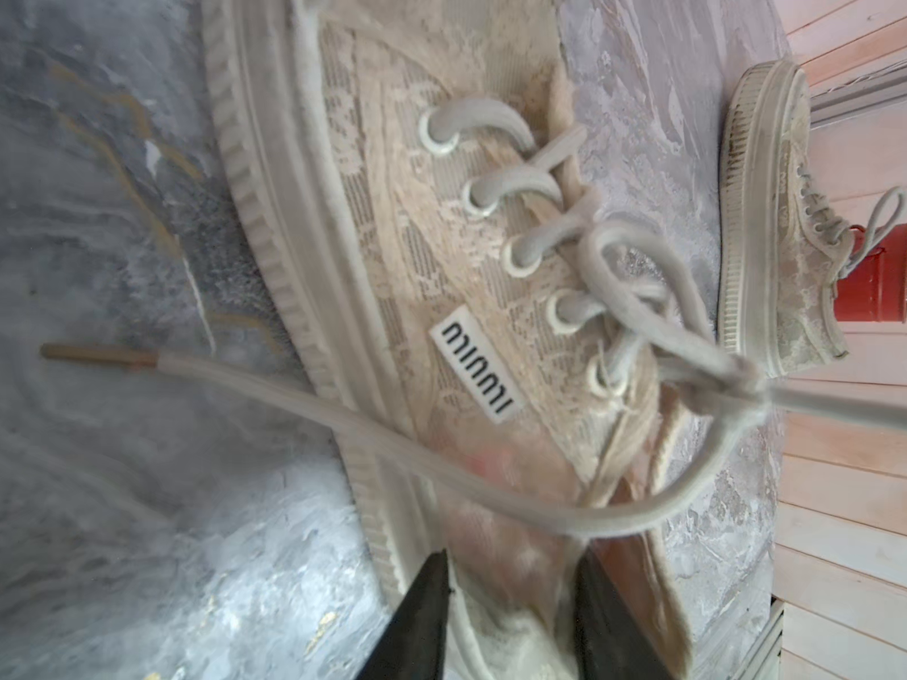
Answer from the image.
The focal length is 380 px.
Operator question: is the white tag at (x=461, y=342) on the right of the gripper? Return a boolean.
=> false
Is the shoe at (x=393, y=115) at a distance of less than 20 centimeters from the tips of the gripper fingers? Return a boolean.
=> true
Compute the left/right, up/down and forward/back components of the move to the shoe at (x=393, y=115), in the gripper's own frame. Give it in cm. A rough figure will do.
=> left 3 centimeters, up 9 centimeters, forward 4 centimeters
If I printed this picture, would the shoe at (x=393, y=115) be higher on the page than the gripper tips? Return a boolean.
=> true
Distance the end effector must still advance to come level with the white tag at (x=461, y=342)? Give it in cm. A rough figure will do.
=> 2 centimeters
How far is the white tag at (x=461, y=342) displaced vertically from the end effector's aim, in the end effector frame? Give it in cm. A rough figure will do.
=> up 5 centimeters
